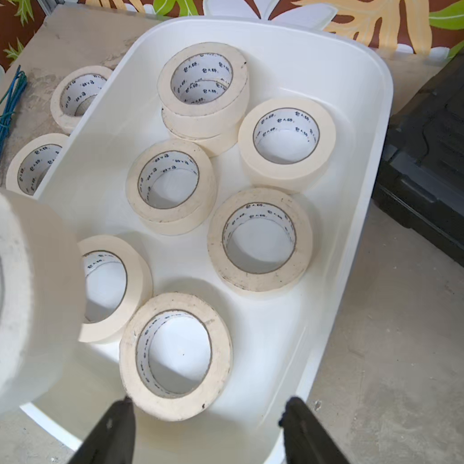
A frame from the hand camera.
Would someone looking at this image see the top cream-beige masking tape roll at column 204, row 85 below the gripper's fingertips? Nope.
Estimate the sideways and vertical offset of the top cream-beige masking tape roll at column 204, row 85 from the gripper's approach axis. It's 3 millimetres to the left and 83 millimetres up in the gripper's frame.
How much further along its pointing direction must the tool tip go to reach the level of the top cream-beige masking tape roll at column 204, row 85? 421 millimetres or so.
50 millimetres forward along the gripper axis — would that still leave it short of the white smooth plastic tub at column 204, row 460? yep
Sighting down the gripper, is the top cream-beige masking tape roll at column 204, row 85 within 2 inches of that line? nope
